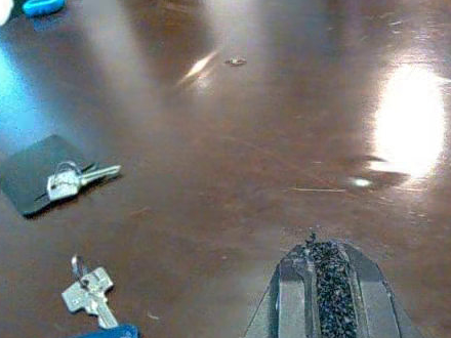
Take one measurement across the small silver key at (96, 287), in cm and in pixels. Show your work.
Real size ≈ 2.2 cm
Opposite edges: (86, 310), (105, 270)
Apparent size = √((105 − 86)² + (310 − 270)²) = 44 px
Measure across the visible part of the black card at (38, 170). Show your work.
Real size ≈ 6.0 cm
Opposite edges: (7, 195), (71, 145)
Apparent size = √((71 − 7)² + (195 − 145)²) = 81 px
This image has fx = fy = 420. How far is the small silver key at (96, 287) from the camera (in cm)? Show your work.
Distance = focal length × real size ÷ apparent size = 420 × 2.2 ÷ 44 = 21.0 cm
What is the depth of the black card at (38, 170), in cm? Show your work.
Distance = focal length × real size ÷ apparent size = 420 × 6.0 ÷ 81 = 31.1 cm
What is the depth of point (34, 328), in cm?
19.8
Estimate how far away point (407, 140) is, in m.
0.257
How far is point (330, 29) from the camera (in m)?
0.418
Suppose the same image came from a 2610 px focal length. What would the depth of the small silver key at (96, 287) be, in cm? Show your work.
Distance = focal length × real size ÷ apparent size = 2610 × 2.2 ÷ 44 = 130.5 cm
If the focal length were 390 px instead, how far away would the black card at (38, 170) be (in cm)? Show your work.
Distance = focal length × real size ÷ apparent size = 390 × 6.0 ÷ 81 = 28.9 cm
